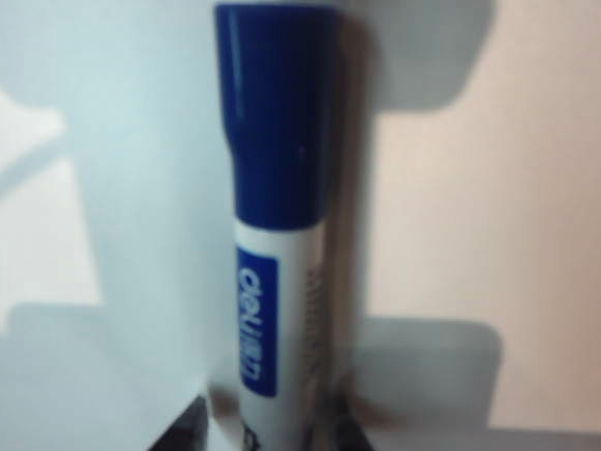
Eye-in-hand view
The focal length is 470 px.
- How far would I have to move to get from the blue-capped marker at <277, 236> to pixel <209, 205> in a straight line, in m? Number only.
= 0.019
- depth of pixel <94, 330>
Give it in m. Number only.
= 0.103
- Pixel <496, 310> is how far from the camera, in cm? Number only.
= 9.0
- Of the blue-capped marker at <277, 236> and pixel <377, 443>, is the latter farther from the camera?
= Yes
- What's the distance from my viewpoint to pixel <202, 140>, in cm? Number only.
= 8.2
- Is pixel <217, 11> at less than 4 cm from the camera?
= No
